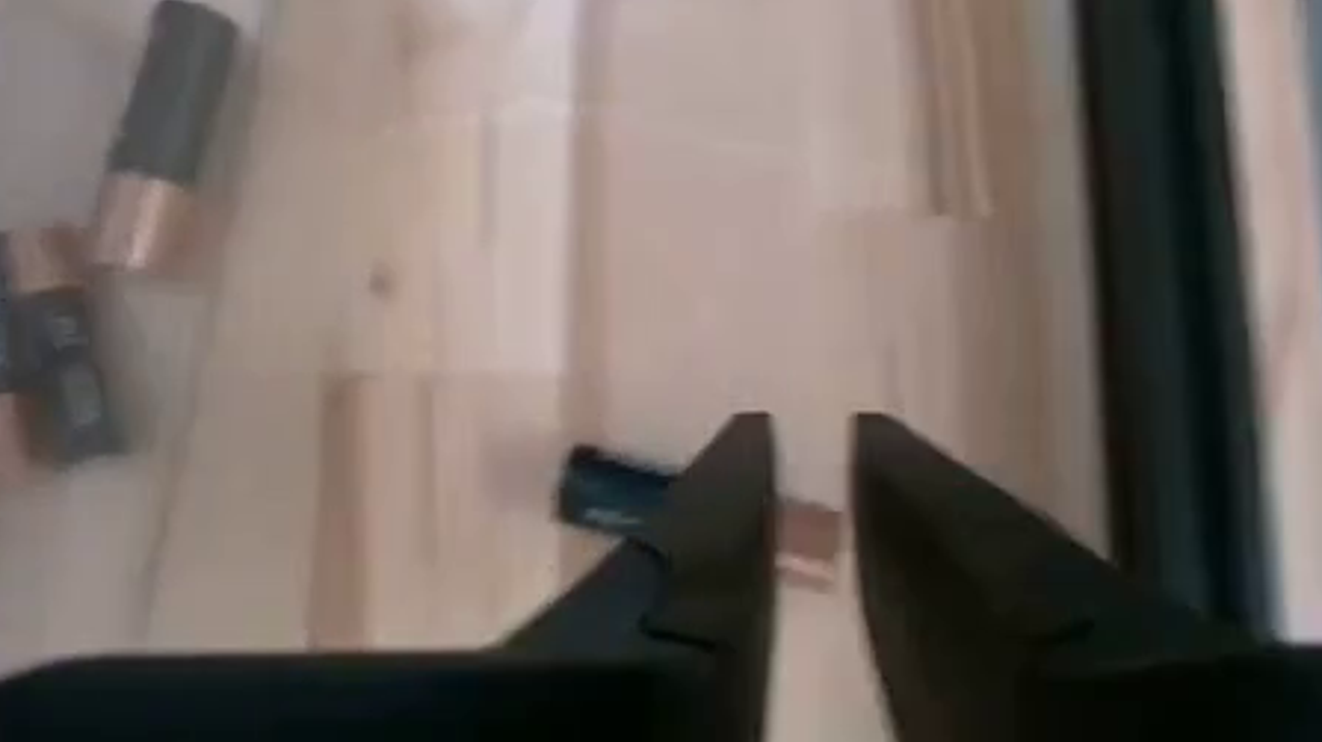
Side to side, the width of the copper-topped dark cylindrical battery at x=155, y=167 is about 16mm.
Relative to the camera, the copper-topped dark cylindrical battery at x=155, y=167 sits at a depth of 177mm.
In real life, the copper-topped dark cylindrical battery at x=155, y=167 is about 52mm long.
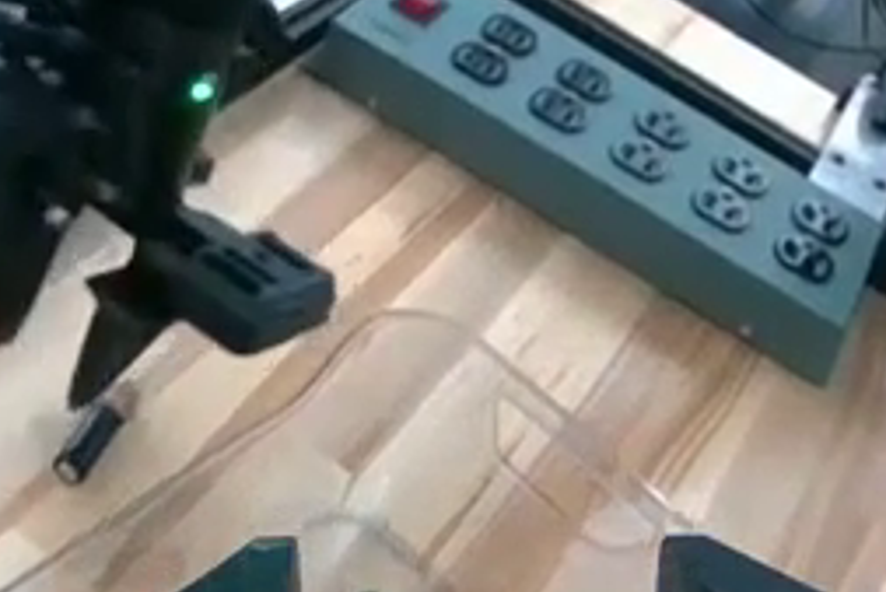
Relative to the camera, the grey power strip sits at a depth of 600mm.
In real life, the grey power strip is about 315mm long.
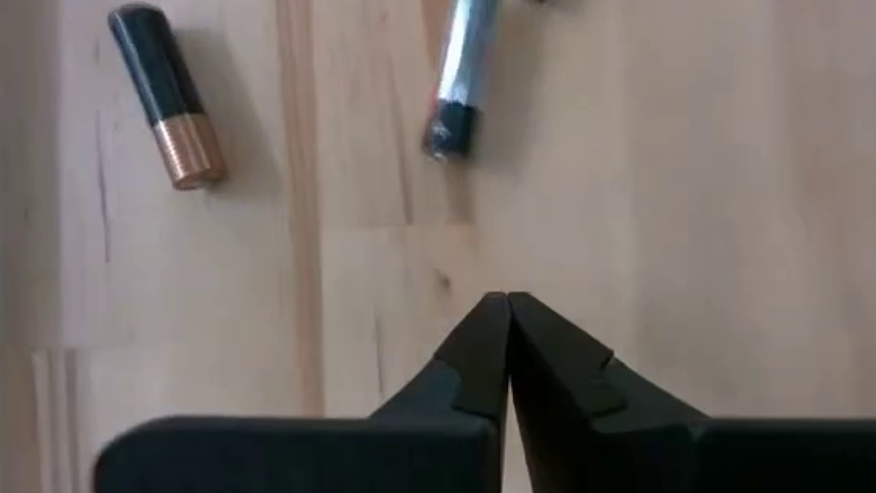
Relative to the camera, the black-and-copper battery at x=139, y=22 sits at a depth of 126mm.
In real life, the black-and-copper battery at x=139, y=22 is about 48mm long.
